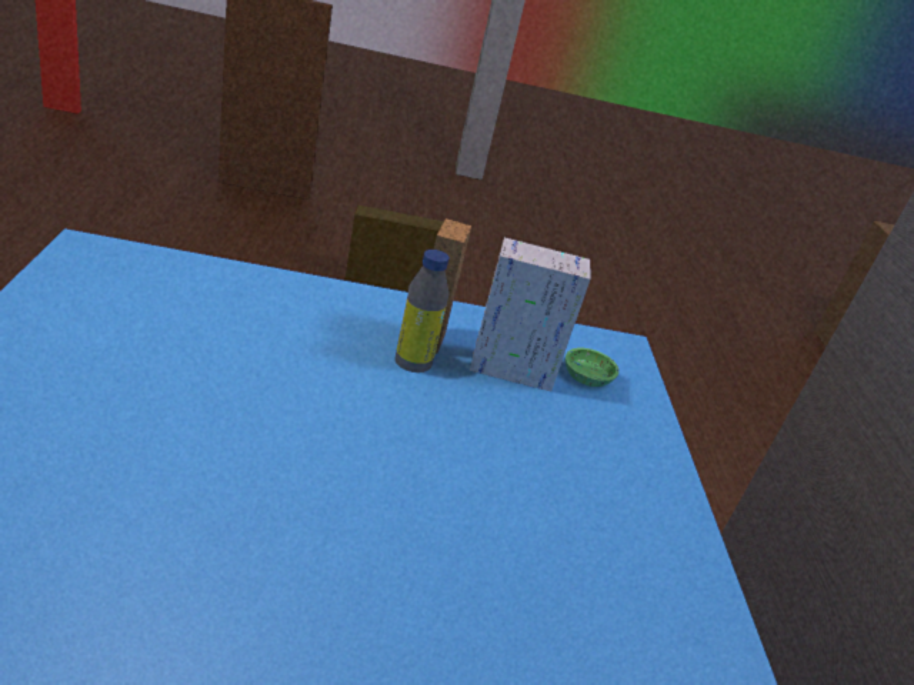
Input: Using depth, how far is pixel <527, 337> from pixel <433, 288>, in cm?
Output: 14.0
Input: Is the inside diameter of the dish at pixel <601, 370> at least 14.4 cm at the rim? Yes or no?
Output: No.
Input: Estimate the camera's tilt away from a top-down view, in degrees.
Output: 58
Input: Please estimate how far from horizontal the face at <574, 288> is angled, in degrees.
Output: 90
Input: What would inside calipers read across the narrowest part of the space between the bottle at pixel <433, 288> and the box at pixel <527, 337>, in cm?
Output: 4.9
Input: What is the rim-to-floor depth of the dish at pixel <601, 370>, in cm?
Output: 1.4
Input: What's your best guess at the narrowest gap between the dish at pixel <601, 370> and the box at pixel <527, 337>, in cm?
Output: 1.4
